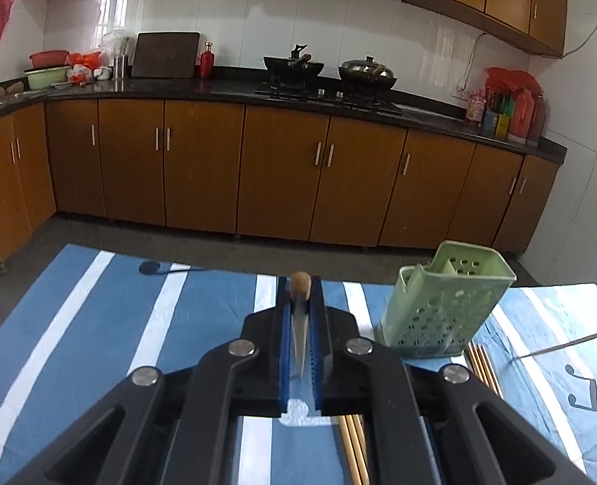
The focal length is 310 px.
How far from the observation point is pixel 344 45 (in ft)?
5.280

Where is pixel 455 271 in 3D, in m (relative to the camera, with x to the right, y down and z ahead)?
(0.190, 0.039, 0.347)

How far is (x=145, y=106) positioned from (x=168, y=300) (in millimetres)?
1207

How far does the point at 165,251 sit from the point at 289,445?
1.416 meters

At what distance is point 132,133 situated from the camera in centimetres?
128.9

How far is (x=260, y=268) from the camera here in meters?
1.521

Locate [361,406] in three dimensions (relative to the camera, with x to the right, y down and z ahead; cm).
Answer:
(1.6, 4.2, 7.0)

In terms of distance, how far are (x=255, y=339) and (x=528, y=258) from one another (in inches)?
92.15

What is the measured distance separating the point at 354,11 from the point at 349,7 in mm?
39

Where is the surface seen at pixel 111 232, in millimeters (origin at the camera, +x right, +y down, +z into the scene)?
(-1049, -32, 1532)

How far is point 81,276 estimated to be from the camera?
38.6cm

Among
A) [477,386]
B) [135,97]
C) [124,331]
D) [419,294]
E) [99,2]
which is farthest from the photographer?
[99,2]

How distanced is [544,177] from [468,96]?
2.551ft

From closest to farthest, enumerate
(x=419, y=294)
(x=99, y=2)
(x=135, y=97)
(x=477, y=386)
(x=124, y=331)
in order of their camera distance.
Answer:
1. (x=477, y=386)
2. (x=419, y=294)
3. (x=124, y=331)
4. (x=135, y=97)
5. (x=99, y=2)

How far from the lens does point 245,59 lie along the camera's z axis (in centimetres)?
163.6

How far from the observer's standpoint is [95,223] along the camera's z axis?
1.559 metres

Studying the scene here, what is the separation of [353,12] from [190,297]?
6.162 feet

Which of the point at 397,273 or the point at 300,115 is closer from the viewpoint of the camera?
the point at 300,115

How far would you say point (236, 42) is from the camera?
61.98 inches

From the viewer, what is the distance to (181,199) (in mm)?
1500

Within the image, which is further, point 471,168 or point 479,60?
point 479,60

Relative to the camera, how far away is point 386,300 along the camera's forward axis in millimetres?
466

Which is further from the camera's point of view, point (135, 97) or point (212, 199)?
point (212, 199)
